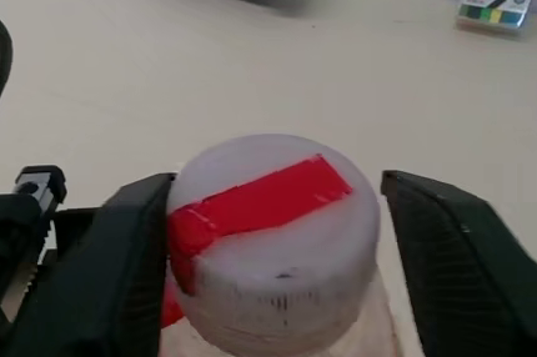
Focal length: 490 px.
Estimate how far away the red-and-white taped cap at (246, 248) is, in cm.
8.6
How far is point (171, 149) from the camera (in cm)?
38.0
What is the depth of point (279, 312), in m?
0.08
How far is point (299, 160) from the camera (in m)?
0.10
